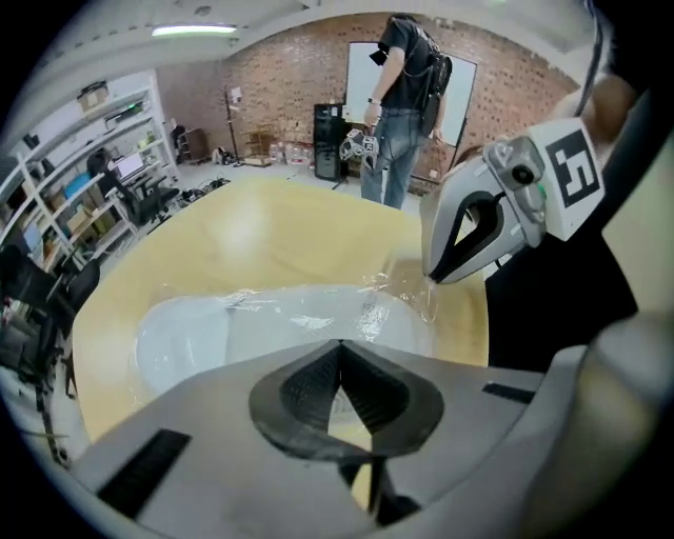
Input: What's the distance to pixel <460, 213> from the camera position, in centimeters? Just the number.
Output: 10.5
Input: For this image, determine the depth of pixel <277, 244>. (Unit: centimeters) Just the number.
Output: 21.8
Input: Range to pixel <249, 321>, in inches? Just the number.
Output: 5.6
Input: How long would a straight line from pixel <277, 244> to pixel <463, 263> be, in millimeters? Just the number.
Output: 222
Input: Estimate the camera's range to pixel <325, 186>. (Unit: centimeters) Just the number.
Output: 207.2
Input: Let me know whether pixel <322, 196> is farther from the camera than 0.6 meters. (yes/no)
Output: No.
